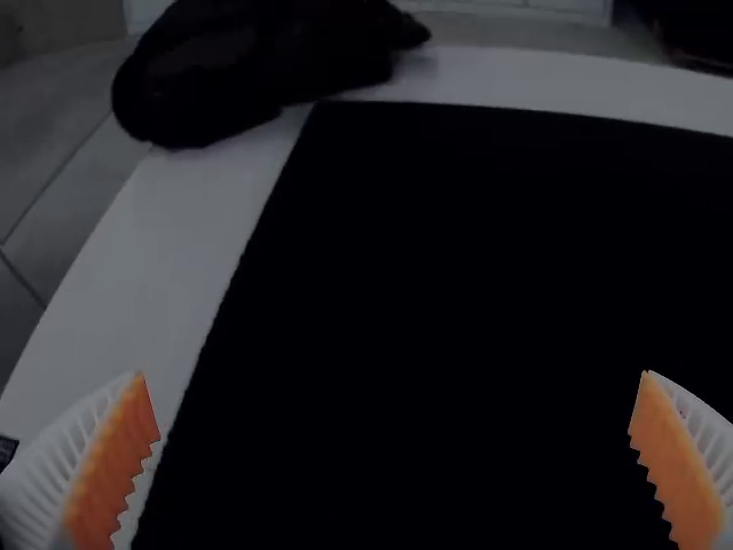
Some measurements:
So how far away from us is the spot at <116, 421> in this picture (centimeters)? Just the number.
10.4

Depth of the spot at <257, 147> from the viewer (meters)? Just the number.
0.743

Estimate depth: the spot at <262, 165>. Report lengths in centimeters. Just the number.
71.2

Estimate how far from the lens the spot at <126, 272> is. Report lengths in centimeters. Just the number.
58.2

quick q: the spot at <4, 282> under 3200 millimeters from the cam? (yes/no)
Yes

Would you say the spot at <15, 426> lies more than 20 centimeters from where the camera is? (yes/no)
Yes

